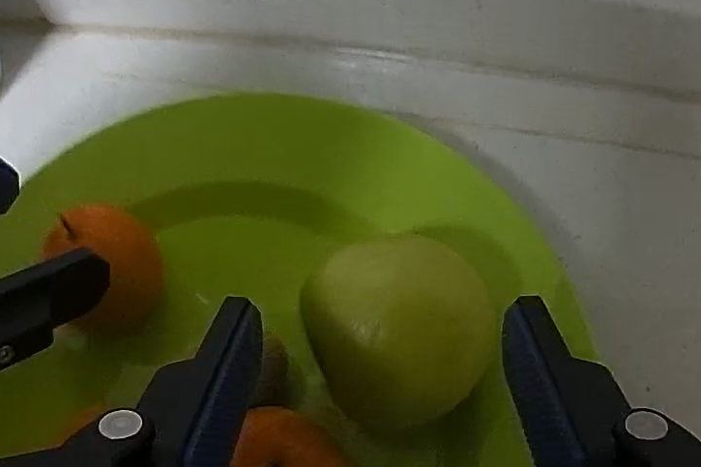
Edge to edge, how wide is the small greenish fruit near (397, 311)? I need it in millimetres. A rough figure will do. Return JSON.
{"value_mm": 45}
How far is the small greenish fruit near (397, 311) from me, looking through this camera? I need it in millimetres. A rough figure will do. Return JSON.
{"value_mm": 131}
